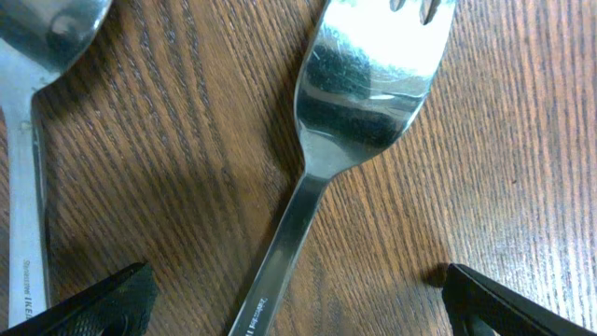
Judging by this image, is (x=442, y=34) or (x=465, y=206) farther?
(x=465, y=206)

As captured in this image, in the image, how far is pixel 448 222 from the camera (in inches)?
3.62

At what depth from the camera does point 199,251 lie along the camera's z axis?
94mm

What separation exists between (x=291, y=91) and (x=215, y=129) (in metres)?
0.023

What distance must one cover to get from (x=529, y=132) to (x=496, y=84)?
17 mm

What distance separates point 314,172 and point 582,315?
0.358ft

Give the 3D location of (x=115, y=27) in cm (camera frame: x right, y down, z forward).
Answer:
(-4.4, -3.4, 7.4)

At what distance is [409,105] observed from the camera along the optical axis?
70 millimetres

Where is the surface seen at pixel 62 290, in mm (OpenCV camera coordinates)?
(-76, 41, 98)

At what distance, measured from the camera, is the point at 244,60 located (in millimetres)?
76

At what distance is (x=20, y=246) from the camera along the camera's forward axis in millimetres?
90

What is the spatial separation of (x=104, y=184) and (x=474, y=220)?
11.1 cm

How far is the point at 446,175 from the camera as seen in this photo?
0.286 ft

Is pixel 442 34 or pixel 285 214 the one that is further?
pixel 285 214

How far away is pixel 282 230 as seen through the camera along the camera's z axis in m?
0.091

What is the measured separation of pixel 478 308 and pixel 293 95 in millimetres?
73

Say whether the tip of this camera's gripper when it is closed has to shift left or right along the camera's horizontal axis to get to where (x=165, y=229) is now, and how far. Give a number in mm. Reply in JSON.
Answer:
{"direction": "left", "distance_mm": 39}

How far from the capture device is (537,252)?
0.315 ft

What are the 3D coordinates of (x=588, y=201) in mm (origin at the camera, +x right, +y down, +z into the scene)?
(88, 10, 90)

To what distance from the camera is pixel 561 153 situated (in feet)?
0.279

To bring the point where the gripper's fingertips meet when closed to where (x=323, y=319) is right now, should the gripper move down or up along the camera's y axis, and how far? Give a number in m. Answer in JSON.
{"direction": "down", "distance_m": 0.018}

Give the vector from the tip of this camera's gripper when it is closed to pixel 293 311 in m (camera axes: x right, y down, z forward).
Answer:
(-0.001, 0.014, 0.007)

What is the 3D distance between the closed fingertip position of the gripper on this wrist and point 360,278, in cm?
2.2

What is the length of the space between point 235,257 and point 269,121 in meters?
0.044
